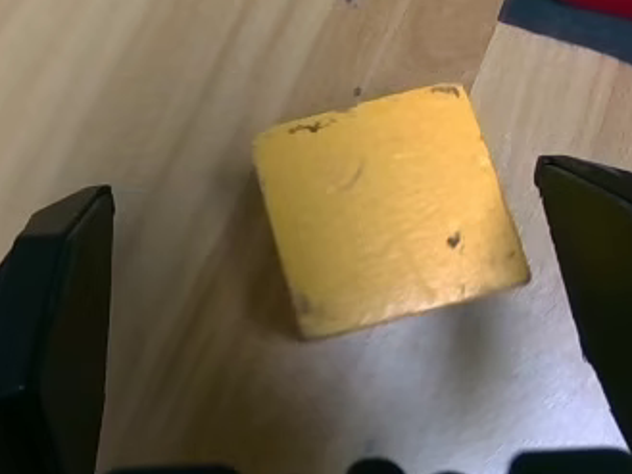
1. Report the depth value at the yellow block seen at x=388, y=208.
13.2 centimetres.
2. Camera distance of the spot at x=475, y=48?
17.9 centimetres.
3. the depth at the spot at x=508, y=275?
13.1 centimetres.
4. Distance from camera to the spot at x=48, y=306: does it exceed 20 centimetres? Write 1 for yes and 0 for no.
0
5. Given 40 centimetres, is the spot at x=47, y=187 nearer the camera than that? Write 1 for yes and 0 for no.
1
